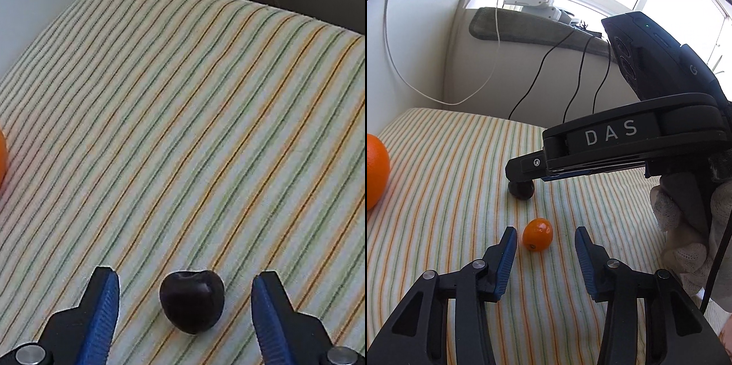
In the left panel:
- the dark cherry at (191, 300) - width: 0.9 in
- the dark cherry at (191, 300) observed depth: 5.2 in
